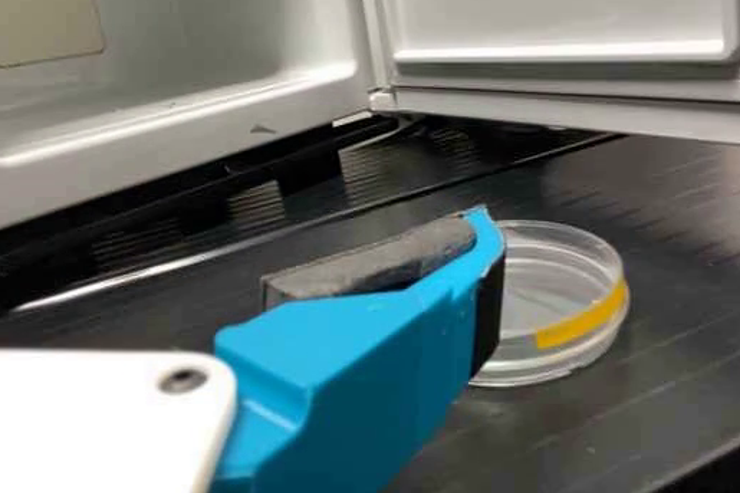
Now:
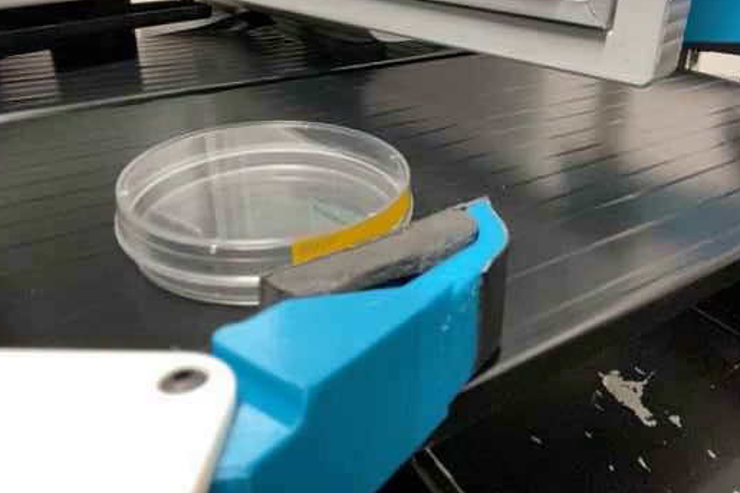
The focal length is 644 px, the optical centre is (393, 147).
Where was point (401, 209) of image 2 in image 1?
[618, 296]
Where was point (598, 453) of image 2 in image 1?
out of view
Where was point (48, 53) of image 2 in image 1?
[275, 183]
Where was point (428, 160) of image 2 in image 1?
[629, 242]
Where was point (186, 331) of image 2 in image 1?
[456, 409]
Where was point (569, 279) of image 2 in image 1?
out of view
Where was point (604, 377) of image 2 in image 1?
out of view
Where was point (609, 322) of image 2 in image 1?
out of view
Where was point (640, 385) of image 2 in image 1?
out of view
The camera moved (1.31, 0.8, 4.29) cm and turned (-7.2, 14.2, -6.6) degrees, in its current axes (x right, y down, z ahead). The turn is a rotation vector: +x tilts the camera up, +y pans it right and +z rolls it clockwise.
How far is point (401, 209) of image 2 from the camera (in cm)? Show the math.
In image 1: (618, 296)
Lens distortion: small
With the camera's turn undone = (618, 296) rotated by (7.2, -14.2, 6.6) degrees = (435, 221)
Shift in x = 435 - 401 = 34 px
Pixels from centre = 435 - 393 = 42 px
Depth = (focal length · move right - pixels from centre · move ahead) / shift = (644 · 1.31 - 42 · 4.29) / 34 = (843.64 - 180.18) / 34 = 663.46 / 34 = 19.5 cm
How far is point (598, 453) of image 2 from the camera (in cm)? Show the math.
In image 1: out of view, so can't triangulate
Depth by eye ≈ 30.8 cm
